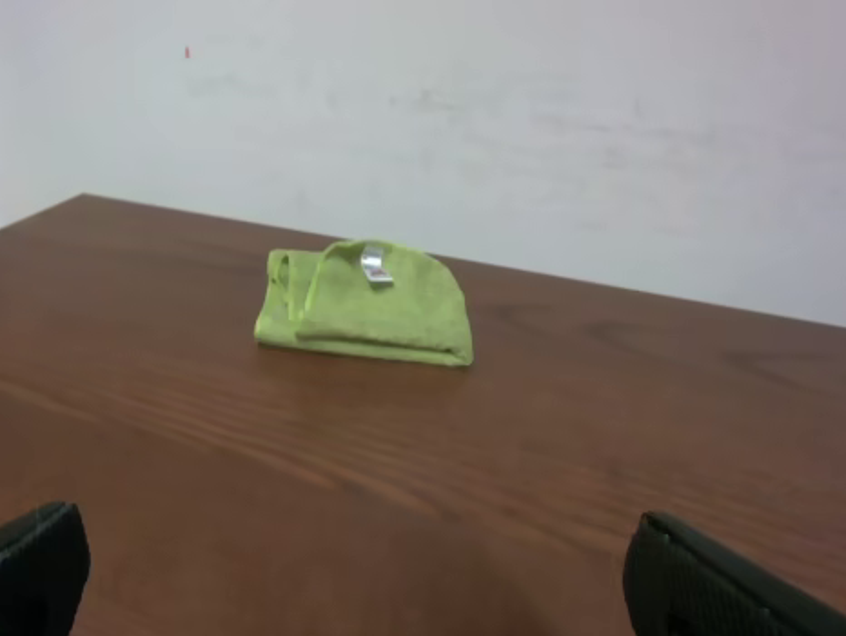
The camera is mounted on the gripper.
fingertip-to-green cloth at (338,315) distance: 36.3 centimetres
